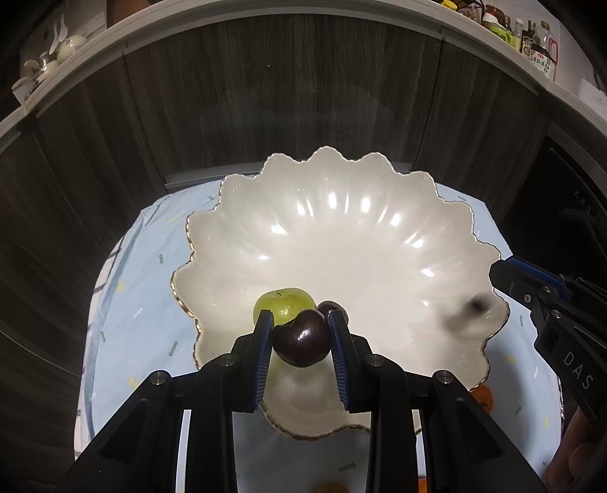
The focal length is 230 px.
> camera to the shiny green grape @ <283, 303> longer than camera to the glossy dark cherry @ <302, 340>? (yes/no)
Yes
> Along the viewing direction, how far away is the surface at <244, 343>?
About 90 millimeters
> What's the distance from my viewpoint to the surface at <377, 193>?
About 256 millimeters
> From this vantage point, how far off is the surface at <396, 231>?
About 251 millimeters
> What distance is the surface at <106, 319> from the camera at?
About 184 millimeters
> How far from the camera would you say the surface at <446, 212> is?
About 216 millimeters
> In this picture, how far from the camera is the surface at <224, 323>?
About 165 millimeters
